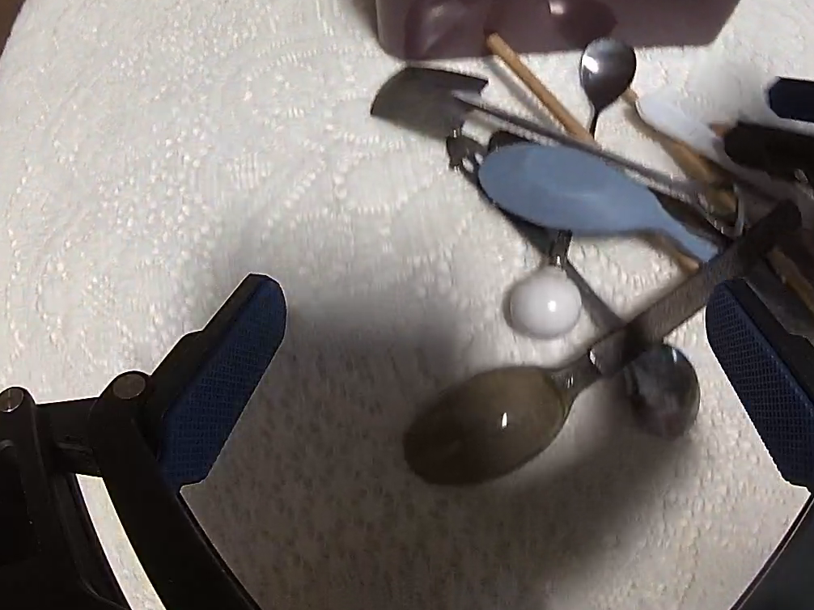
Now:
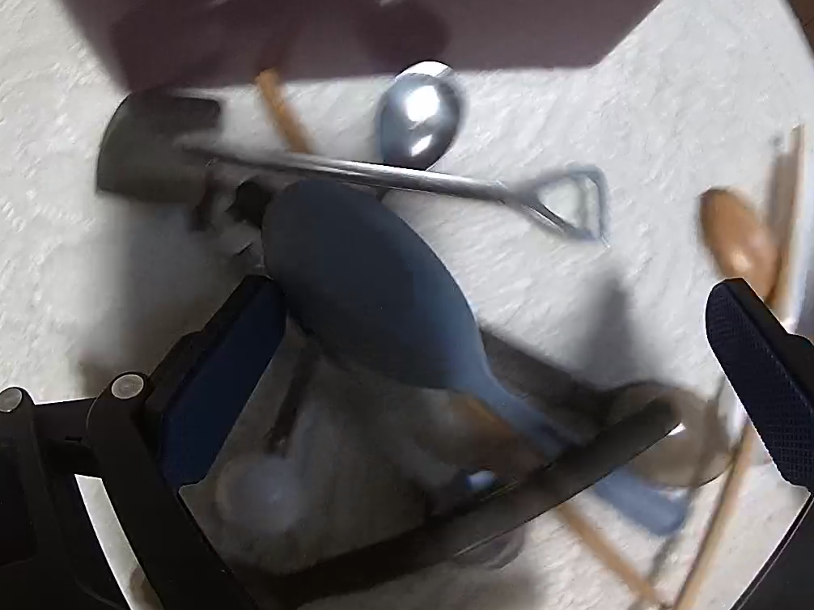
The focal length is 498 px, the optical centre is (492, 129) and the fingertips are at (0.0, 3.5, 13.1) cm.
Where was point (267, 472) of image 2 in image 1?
[546, 290]
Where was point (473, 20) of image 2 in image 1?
[630, 10]
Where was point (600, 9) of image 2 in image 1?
[705, 4]
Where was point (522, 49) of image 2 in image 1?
[662, 31]
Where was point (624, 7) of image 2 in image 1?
[719, 3]
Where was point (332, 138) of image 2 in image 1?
[558, 88]
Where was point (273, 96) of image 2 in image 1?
[517, 63]
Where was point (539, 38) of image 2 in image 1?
[671, 23]
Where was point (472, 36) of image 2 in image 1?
[631, 20]
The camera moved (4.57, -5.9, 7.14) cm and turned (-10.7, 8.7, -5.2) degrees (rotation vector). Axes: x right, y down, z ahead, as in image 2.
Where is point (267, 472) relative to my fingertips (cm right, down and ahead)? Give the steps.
Same point in image 1: (546, 290)
Lens distortion: too large to triangulate
Depth: about 9.3 cm
Right of the camera: about -5.6 cm
Down from the camera: about 8.5 cm
Offset = (right, down, depth) - fingertips = (-5.6, 8.5, 9.3) - (0.0, 3.5, 13.1) = (-5.6, 5.0, -3.8) cm
Would closing now pinch that exact spot? no
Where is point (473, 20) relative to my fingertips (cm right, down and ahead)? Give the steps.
Same point in image 1: (630, 10)
Lens distortion: too large to triangulate
Depth: about 11.8 cm
Right of the camera = (x - centre x) * depth / focal length = (473 - 492) * 11.8 / 498 = -0.5 cm
Down from the camera = (y - centre y) * depth / focal length = (20 - 129) * 11.8 / 498 = -2.6 cm
Offset = (right, down, depth) - fingertips = (-0.5, -2.6, 11.8) - (0.0, 3.5, 13.1) = (-0.5, -6.1, -1.3) cm
Would closing now pinch that exact spot? no
